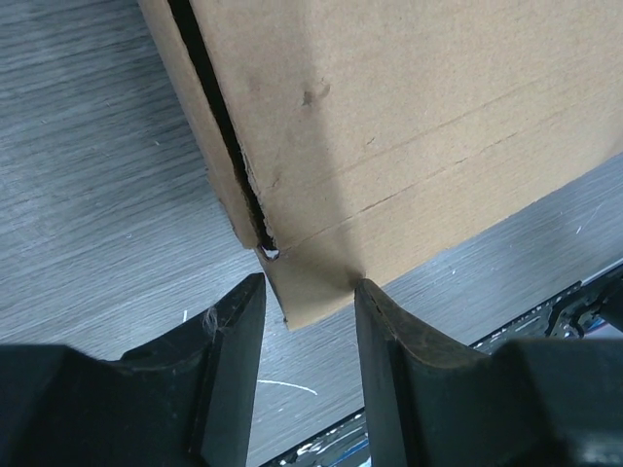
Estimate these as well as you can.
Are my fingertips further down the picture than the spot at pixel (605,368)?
no

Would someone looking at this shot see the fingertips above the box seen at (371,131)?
no

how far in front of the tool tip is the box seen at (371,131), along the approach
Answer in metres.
0.013

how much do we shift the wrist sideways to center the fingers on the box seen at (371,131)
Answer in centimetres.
right 2.0

